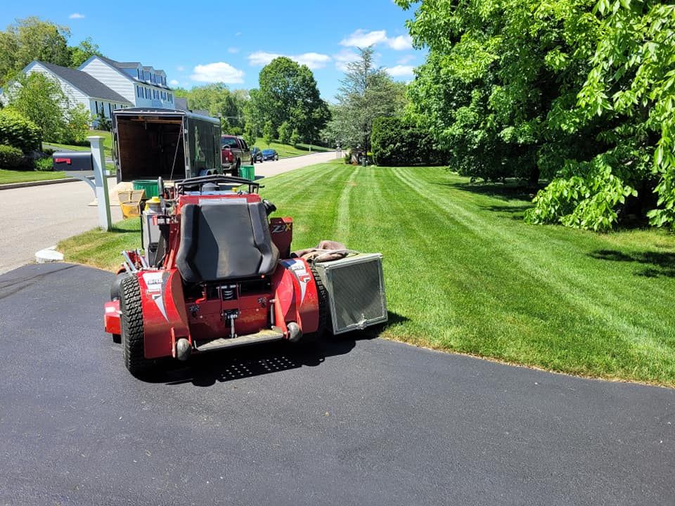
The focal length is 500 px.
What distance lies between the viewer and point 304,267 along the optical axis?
4.82 metres

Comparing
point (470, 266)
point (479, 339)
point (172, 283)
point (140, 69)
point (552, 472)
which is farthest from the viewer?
point (140, 69)

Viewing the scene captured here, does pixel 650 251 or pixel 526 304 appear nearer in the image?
pixel 526 304

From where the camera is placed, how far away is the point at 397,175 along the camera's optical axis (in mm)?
25750

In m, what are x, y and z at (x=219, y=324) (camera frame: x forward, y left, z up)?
(4.42, 1.05, -0.63)

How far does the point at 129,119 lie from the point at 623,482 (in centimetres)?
1431

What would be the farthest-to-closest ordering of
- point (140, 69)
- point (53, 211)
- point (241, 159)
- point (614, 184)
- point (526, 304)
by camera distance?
point (140, 69) > point (241, 159) > point (53, 211) > point (614, 184) > point (526, 304)

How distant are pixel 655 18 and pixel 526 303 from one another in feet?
12.1

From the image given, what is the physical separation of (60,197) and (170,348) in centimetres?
1460

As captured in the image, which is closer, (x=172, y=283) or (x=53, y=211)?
(x=172, y=283)

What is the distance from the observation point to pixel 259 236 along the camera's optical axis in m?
4.50

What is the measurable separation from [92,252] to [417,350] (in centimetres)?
621

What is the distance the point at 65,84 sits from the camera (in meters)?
50.3

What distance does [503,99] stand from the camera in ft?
40.2

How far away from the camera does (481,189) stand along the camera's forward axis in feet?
65.3

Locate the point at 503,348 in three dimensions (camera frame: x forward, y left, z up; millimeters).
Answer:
(4906, -1630, -938)

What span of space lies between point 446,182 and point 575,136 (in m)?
10.5

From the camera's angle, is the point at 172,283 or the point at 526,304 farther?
the point at 526,304

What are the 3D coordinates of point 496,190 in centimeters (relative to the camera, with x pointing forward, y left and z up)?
(1952, -621, 244)

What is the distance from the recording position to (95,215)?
12773mm

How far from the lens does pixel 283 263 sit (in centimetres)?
487

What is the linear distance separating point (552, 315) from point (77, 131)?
3905cm

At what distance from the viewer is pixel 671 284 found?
7203mm
